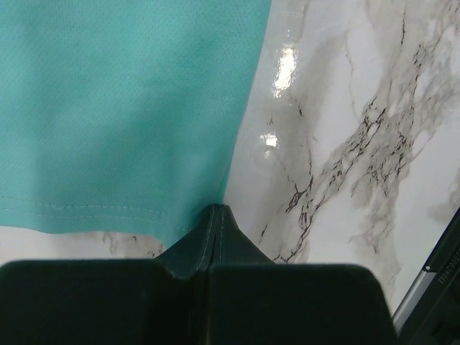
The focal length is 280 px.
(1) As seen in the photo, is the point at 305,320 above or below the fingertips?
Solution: Below.
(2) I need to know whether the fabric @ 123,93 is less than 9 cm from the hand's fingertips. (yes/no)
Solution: Yes.
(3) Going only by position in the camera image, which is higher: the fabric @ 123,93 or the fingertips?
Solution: The fabric @ 123,93.
